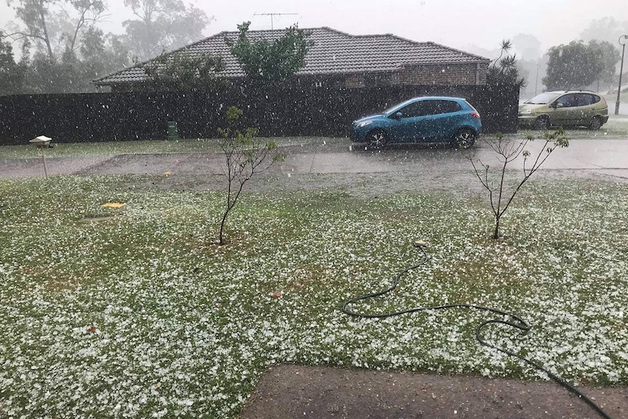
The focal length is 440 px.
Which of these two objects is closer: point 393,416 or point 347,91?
point 393,416

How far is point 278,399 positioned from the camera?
2.54 meters

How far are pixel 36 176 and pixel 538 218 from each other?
31.8 ft

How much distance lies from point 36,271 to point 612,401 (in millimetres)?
4822

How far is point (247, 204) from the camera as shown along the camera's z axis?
6.92 metres

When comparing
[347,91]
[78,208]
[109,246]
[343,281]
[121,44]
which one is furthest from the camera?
[121,44]

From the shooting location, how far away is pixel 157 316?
3467 mm

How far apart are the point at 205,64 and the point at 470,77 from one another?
11.7 meters

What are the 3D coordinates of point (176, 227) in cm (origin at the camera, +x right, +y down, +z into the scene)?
(-179, 23, 577)

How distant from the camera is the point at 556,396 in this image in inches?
99.7

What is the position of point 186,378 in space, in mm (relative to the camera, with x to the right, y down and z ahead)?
(-783, 1036, 2724)

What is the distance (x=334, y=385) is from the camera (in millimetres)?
2644

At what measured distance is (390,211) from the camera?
20.8 feet

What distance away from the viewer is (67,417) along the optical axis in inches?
94.8

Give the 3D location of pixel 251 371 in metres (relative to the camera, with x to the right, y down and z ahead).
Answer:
(-0.39, 1.02, 2.78)

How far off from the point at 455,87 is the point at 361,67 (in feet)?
16.3

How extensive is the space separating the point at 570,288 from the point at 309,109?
1290cm

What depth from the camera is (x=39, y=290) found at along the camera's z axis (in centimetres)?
396

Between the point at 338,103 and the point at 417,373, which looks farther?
the point at 338,103

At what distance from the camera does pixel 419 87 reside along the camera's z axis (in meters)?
15.5

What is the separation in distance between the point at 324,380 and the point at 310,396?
0.16 meters

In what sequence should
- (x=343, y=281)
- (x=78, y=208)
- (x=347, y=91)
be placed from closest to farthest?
(x=343, y=281), (x=78, y=208), (x=347, y=91)

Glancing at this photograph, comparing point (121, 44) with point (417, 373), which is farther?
point (121, 44)
